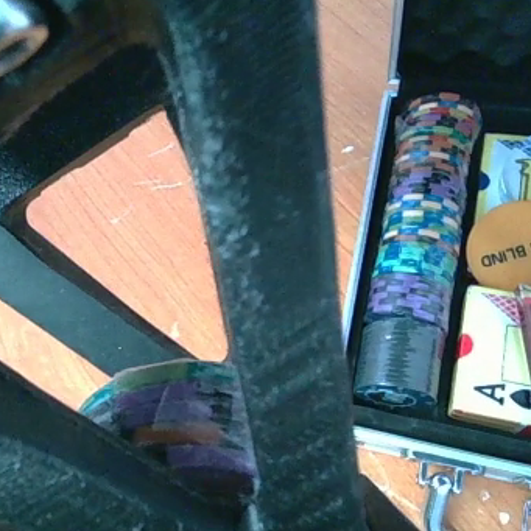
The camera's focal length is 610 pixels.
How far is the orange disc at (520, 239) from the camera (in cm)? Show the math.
Real span ≈ 4.1 cm
Opposite edges: (520, 201), (520, 284)
Span in pixels = 284 - 201 = 83 px
Distance from the camera = focal length * real span / span in pixels = 610 * 4.1 / 83 = 30.1 cm
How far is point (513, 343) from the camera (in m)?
0.286
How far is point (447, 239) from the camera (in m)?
0.303
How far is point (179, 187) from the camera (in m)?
0.400
